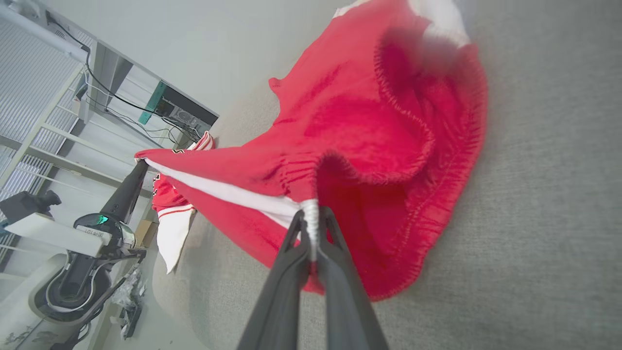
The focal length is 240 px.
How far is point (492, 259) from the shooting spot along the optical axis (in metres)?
0.10

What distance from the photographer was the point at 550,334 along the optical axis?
0.273 feet

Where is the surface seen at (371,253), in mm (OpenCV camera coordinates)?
(33, 42, 127)

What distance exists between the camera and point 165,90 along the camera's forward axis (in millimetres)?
1192

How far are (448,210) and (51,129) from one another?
2.25 m

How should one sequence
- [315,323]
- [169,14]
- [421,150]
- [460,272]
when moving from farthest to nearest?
[169,14] → [315,323] → [421,150] → [460,272]

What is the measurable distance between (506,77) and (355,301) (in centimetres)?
15.0

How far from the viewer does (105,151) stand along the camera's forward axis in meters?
1.73

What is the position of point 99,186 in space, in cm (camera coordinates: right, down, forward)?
(-159.8, 9.8, 176.1)

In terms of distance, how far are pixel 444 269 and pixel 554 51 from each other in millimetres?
129

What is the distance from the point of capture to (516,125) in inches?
4.62

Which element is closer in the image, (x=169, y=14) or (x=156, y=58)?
(x=169, y=14)

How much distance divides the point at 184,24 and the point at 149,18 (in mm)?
96

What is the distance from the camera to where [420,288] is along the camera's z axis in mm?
118

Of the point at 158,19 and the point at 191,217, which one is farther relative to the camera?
the point at 158,19

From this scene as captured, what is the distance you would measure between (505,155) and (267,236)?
133 millimetres

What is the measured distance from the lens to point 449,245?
0.12m

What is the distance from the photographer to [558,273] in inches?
3.46

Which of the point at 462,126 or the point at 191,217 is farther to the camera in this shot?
the point at 191,217

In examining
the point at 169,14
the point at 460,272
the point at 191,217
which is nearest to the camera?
the point at 460,272

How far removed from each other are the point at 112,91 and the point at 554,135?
1.44m

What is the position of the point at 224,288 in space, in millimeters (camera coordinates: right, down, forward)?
(-89, 120, 247)

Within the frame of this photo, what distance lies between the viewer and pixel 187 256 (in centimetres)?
34.6
